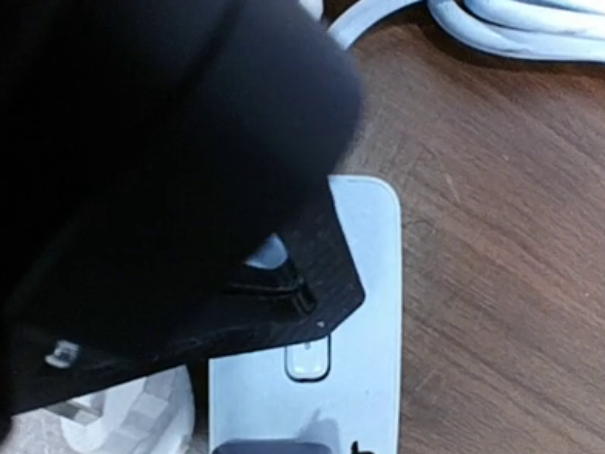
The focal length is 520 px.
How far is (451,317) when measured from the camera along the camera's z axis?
0.491ft

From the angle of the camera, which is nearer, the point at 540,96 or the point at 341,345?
the point at 341,345

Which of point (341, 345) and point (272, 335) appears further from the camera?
point (341, 345)

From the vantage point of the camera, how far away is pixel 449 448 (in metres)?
0.15

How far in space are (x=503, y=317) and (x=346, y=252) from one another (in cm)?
8.7

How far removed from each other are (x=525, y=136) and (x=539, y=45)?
0.03m

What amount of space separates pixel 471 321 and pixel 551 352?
33mm

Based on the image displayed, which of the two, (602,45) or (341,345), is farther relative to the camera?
(602,45)

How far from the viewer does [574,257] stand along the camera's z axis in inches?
6.18

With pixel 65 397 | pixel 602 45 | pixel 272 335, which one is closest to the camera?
pixel 65 397

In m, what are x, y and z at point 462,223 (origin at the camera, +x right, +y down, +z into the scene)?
(0.048, -0.001, 0.152)

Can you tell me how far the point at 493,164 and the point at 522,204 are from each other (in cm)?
1.6

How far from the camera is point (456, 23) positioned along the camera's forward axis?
140 mm

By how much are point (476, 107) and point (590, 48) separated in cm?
4.3

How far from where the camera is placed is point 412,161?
15.0 cm

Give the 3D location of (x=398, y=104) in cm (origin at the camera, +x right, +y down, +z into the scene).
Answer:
(2.9, -3.6, 15.1)

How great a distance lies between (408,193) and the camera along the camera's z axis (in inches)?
5.89

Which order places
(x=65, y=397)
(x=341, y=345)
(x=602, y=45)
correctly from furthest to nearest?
(x=602, y=45) → (x=341, y=345) → (x=65, y=397)

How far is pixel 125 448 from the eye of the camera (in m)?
0.10

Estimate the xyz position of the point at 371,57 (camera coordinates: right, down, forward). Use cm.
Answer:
(2.1, -5.0, 15.1)

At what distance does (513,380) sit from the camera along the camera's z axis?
152 millimetres

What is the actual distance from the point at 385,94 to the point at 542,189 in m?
0.06

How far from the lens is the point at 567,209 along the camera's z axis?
0.516 feet
